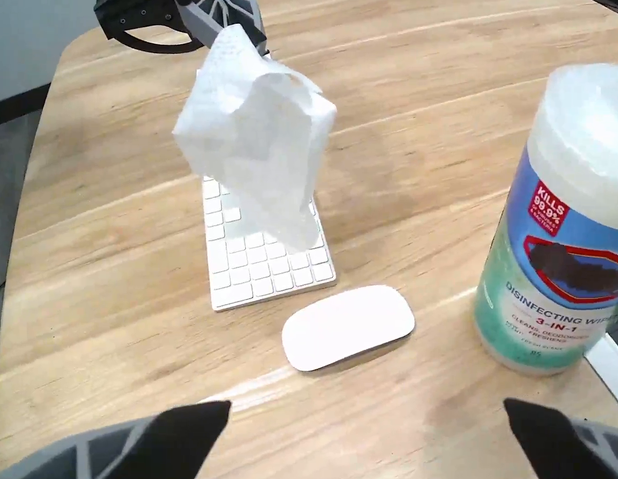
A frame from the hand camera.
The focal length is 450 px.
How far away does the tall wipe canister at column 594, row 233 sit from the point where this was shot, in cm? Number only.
20.8
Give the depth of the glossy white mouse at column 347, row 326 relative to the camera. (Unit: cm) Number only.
36.6
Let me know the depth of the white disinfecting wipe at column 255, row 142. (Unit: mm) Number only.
293
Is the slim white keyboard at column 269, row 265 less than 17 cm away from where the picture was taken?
No
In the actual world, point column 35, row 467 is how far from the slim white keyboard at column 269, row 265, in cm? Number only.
35.8
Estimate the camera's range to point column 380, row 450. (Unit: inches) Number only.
12.4
